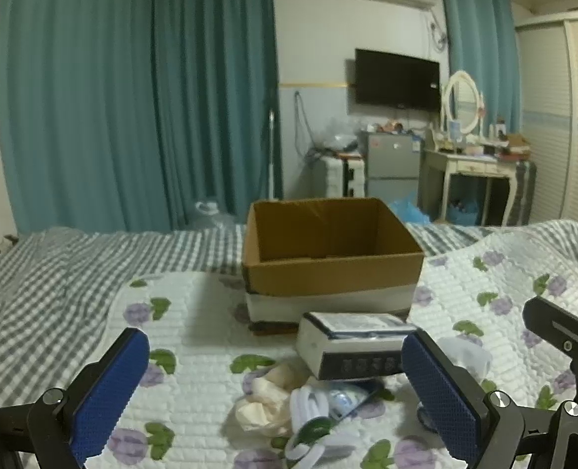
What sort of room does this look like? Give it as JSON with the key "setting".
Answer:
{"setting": "bedroom"}
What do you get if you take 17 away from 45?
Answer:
28
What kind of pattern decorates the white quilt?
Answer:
Purple flowers with green leaves
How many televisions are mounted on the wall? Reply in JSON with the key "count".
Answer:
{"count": 1}
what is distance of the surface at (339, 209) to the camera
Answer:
0.501 m
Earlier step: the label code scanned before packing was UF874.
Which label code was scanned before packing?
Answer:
UF874
